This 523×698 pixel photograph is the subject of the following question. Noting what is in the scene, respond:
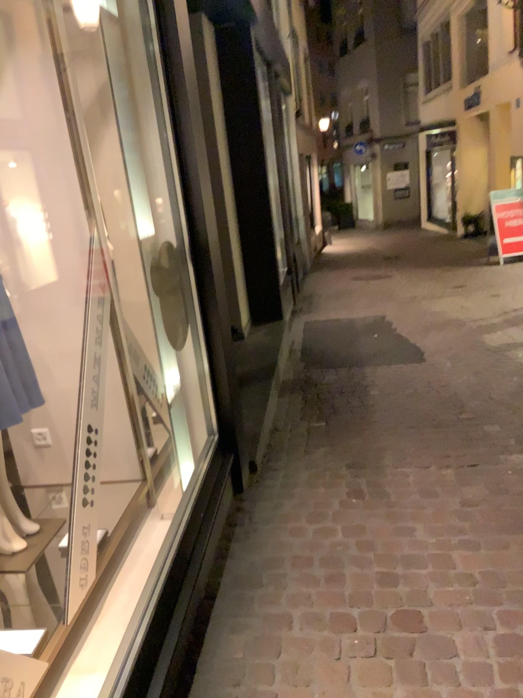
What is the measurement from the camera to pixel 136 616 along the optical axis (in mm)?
1580

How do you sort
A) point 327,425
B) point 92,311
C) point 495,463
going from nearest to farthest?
point 92,311, point 495,463, point 327,425

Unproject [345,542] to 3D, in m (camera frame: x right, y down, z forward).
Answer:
(0.34, 0.79, 2.28)

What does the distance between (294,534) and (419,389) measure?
6.46 ft

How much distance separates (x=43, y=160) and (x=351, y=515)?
6.44ft

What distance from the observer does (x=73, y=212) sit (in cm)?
248

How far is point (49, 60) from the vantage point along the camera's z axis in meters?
2.32

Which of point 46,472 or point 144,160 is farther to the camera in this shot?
point 46,472

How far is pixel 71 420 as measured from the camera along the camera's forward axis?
8.80ft

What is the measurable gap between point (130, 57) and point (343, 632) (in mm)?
2210

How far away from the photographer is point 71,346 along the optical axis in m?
2.63

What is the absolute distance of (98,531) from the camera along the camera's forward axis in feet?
6.72

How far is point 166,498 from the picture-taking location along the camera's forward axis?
110 inches

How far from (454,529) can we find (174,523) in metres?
1.11

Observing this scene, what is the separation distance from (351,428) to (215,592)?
1.60 m

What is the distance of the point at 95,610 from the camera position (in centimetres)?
198

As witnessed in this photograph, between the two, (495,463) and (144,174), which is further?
(495,463)

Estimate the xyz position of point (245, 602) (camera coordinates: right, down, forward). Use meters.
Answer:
(-0.05, 0.90, 1.99)

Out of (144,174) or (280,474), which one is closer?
(144,174)

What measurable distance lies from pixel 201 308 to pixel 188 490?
0.79 metres

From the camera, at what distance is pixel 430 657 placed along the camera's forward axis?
66.2 inches

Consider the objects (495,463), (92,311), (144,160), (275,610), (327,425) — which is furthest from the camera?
(327,425)

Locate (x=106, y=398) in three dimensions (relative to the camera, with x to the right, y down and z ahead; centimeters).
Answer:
(-69, 25, 261)
